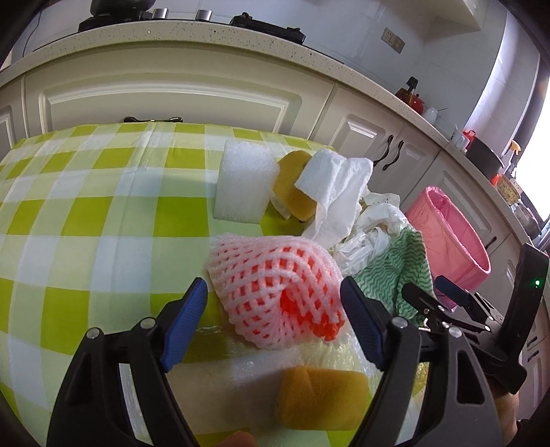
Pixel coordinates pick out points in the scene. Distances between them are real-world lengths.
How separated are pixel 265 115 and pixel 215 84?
0.130 m

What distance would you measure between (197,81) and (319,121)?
29.1cm

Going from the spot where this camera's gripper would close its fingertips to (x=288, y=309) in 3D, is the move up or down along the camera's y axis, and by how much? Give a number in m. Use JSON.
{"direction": "down", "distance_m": 0.019}

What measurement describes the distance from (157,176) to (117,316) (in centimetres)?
17.5

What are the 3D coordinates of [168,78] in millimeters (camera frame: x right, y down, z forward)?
(-196, -276, 287)

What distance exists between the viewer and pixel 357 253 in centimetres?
19.2

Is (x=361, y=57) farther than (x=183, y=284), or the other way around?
(x=361, y=57)

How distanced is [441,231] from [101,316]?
444 millimetres

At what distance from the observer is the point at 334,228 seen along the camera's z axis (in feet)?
0.548

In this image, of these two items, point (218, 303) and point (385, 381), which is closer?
point (385, 381)

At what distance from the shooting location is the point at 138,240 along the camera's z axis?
0.168m

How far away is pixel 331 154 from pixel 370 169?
42mm

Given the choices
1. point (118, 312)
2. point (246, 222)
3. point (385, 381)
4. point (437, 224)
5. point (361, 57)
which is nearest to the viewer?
point (385, 381)

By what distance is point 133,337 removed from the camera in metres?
0.060

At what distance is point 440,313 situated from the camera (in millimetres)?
119

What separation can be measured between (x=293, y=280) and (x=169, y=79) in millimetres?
406

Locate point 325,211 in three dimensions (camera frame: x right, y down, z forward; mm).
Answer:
(38, -11, 154)

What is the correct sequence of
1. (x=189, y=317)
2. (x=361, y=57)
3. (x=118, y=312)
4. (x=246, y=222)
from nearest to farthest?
(x=189, y=317) → (x=118, y=312) → (x=246, y=222) → (x=361, y=57)

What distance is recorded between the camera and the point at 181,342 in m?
0.075

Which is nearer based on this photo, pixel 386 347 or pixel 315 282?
pixel 386 347

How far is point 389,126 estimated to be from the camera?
19.89 inches

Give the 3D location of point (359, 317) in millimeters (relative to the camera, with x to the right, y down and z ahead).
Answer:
(40, 43, 88)

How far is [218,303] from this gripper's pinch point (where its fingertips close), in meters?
0.060

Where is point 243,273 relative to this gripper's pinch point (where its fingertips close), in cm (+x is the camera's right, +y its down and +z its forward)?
(-1.9, -0.5, 0.1)

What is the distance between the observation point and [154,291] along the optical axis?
0.146 metres

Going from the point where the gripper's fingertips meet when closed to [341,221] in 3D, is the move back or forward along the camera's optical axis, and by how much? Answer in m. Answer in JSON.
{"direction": "forward", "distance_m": 0.037}

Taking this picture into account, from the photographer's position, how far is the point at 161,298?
14.4 cm
